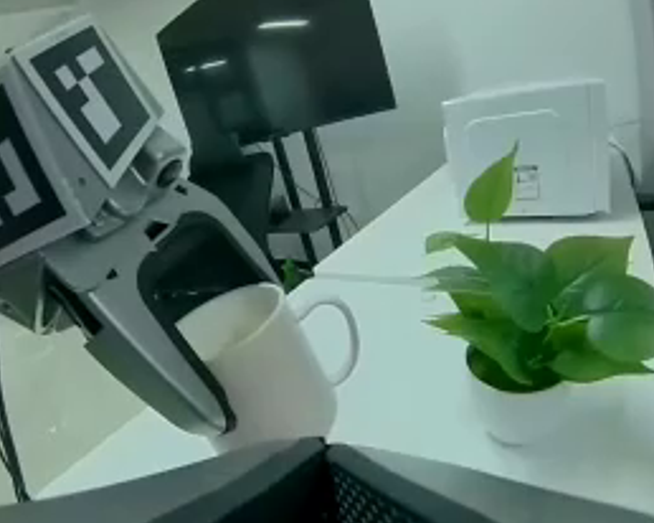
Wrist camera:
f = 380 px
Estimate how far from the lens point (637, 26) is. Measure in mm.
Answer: That's 825 millimeters.
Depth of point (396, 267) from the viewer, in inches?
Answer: Around 26.8 inches.
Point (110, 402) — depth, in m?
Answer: Somewhere near 1.819 meters.
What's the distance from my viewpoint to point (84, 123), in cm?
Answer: The depth is 12.4 centimeters.
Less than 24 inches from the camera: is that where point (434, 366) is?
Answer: yes
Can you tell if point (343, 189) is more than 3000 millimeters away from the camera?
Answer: no
